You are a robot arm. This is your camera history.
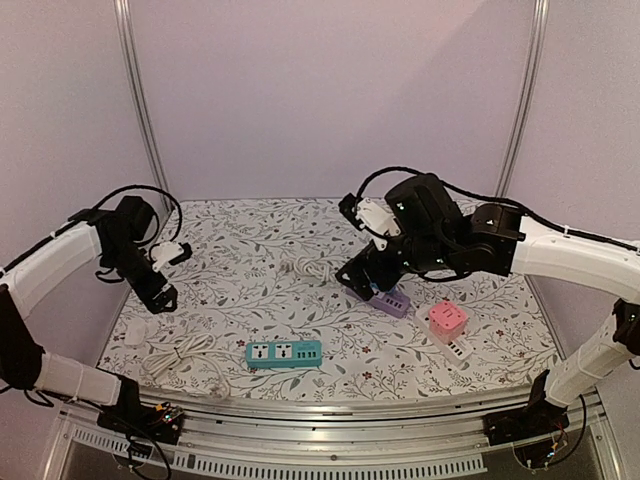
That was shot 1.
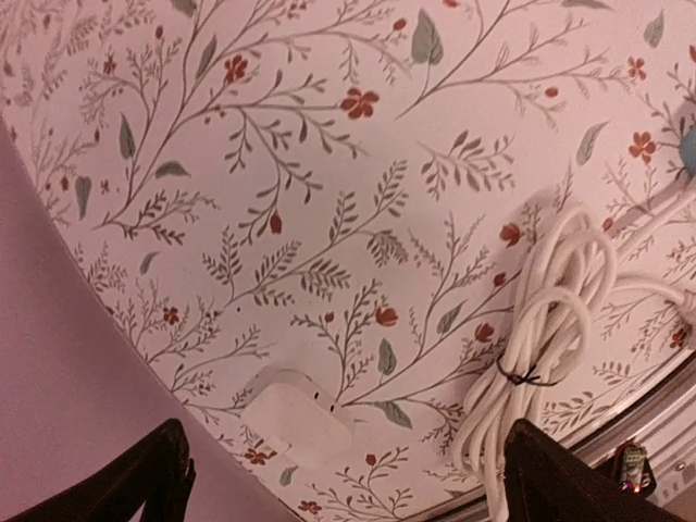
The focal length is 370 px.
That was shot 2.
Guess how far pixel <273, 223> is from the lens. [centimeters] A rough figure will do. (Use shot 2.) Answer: 20
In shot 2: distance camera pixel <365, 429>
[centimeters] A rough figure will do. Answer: 22
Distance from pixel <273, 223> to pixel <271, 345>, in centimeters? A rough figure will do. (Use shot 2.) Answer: 8
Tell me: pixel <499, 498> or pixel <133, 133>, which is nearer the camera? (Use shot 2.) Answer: pixel <499, 498>
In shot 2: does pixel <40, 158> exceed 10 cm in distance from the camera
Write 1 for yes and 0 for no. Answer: 1
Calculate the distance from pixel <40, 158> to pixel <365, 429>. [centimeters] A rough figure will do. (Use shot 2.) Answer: 33
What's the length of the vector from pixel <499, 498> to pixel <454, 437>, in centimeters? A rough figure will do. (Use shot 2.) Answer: 5
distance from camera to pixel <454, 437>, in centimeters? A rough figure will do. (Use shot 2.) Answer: 21
